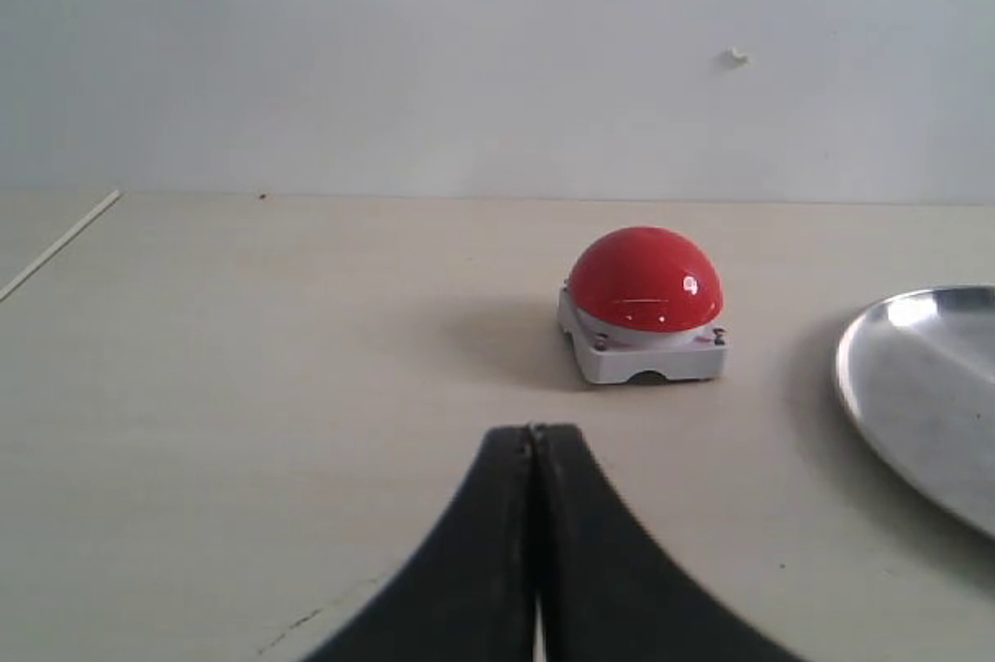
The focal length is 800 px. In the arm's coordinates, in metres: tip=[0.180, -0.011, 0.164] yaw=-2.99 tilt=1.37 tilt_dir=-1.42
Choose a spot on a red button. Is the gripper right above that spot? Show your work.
Red button: pixel (643, 277)
Spot straight below the gripper: below the picture
Gap right in the picture ≈ 0.073 m
Gap up in the picture ≈ 0.300 m
Picture right, in the arm's axes = (cos(yaw), sin(yaw)) = (cos(-2.99), sin(-2.99)) = (-0.989, -0.151)
Picture up, in the arm's axes = (-sin(yaw), cos(yaw)) = (0.151, -0.989)
Move = gap right × picture right + gap up × picture up = 0.073 × (-0.989, -0.151) + 0.300 × (0.151, -0.989) = (-0.027, -0.308) m
Target = tip + move = (0.180, -0.011) + (-0.027, -0.308) = (0.153, -0.319) m
Length of the move = √((-0.027)² + (-0.308)²) = 0.309 m
Lined up (within 0.02 m)? 0.309 ≥ 0.02, so no
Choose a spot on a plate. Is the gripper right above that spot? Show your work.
Plate: pixel (941, 367)
Spot straight below the gripper: below the picture
Gap right in the picture ≈ 0.257 m
Gap up in the picture ≈ 0.297 m
Picture right, in the arm's axes = (cos(yaw), sin(yaw)) = (cos(-2.99), sin(-2.99)) = (-0.989, -0.151)
Picture up, in the arm's axes = (-sin(yaw), cos(yaw)) = (0.151, -0.989)
Move = gap right × picture right + gap up × picture up = 0.257 × (-0.989, -0.151) + 0.297 × (0.151, -0.989) = (-0.209, -0.333) m
Target = tip + move = (0.180, -0.011) + (-0.209, -0.333) = (-0.029, -0.344) m
Length of the move = √((-0.209)² + (-0.333)²) = 0.393 m
Lined up (within 0.02 m)? 0.393 ≥ 0.02, so no
